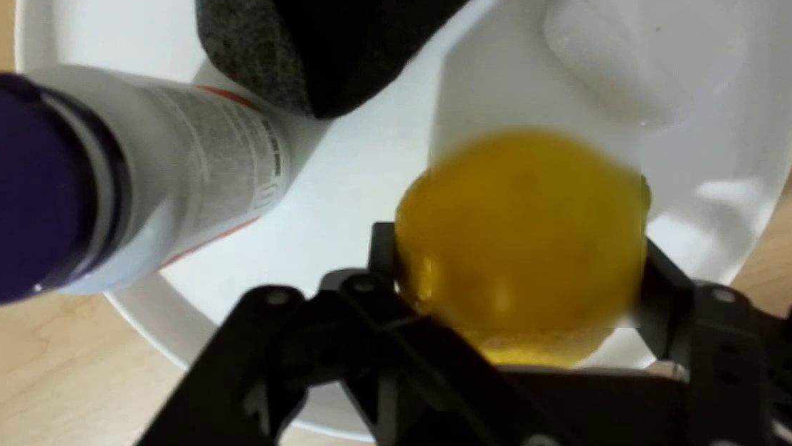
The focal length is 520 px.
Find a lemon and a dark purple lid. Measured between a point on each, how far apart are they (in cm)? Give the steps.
Lemon: pixel (524, 217), depth ≈ 13.3 cm
Dark purple lid: pixel (25, 189), depth ≈ 8.8 cm
Difference across the image ≈ 9.3 cm
Depth difference = 13.3 − 8.8 = 4.5 cm
Straight-line distance = √(difference across the image² + depth difference²) = √(9.3² + 4.5²) = 10.3 cm
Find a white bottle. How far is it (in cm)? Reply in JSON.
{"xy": [204, 161], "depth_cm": 12.4}
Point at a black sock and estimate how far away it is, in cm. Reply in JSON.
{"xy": [360, 11], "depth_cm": 16.8}
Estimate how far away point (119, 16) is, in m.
0.19
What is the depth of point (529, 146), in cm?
14.3
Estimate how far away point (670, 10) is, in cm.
16.4
